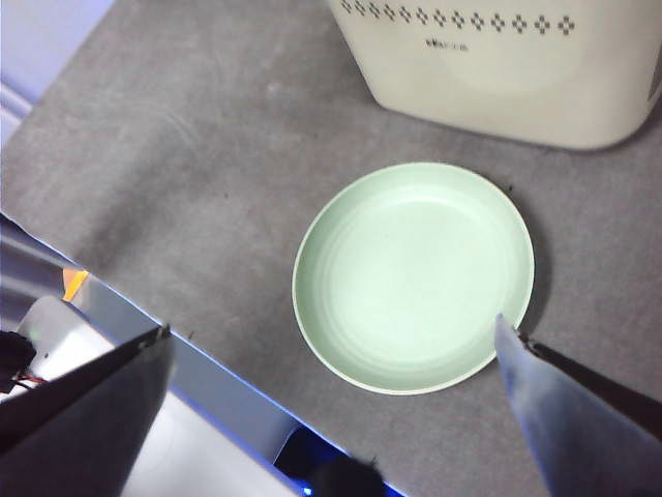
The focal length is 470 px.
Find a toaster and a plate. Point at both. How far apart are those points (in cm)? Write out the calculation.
Toaster: pixel (498, 62), depth: about 31.9 cm
Plate: pixel (415, 274), depth: about 39.5 cm
Gap across the image: about 15.5 cm
Depth gap = 39.5 - 31.9 = 7.6 cm
Distance = sqrt(gap across the image^2 + depth gap^2) = sqrt(15.5^2 + 7.6^2) = 17.3 cm
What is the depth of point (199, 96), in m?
0.61
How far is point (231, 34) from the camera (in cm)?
64.1
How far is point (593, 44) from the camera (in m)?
0.27
